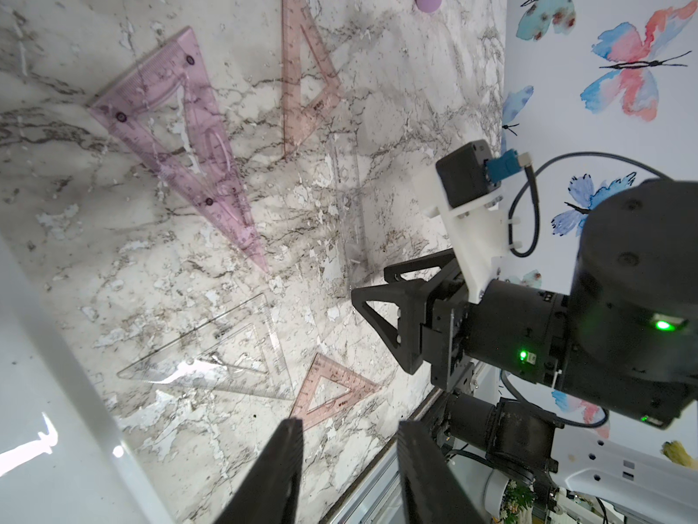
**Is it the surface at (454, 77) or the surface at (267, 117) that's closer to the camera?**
Looks like the surface at (267, 117).

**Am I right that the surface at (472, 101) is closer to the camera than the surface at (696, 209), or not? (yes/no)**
no

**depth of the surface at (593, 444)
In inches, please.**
About 13.2in from the camera.

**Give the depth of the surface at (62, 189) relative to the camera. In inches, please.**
Approximately 4.9in.

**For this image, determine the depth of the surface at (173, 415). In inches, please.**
6.5in from the camera.

